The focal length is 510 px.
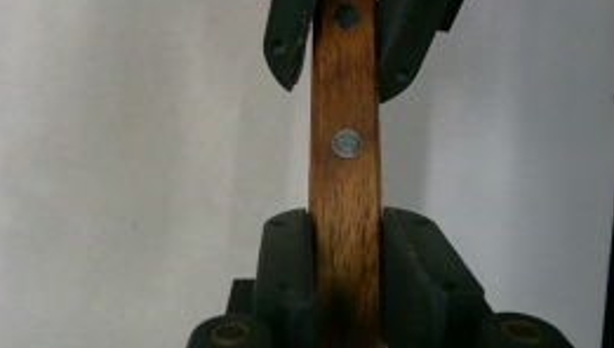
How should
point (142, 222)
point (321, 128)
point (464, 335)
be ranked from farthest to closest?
1. point (142, 222)
2. point (321, 128)
3. point (464, 335)

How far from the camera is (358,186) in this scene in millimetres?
87

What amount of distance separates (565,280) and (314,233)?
0.098 metres

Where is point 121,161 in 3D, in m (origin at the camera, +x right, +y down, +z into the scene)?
(-0.059, -0.004, 0.163)

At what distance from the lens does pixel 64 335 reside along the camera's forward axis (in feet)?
0.520

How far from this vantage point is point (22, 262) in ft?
0.533

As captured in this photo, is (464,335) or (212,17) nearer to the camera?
(464,335)

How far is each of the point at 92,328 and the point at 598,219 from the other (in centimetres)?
15.7

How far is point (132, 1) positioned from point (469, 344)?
150 millimetres

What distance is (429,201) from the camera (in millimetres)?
153

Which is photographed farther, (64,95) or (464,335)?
(64,95)

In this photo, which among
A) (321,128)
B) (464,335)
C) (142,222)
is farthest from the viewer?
(142,222)

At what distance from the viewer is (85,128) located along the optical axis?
0.166m

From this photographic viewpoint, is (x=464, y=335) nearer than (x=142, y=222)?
Yes

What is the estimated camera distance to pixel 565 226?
0.148m

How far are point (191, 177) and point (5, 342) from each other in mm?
81

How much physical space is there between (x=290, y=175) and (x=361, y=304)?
7.8cm

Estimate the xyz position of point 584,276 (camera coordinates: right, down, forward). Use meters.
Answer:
(0.081, 0.030, 0.146)

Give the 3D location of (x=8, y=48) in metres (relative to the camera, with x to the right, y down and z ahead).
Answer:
(-0.099, -0.041, 0.171)

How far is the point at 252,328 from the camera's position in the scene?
67 mm

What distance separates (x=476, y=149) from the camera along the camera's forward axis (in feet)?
0.503

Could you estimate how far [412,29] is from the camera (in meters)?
0.103
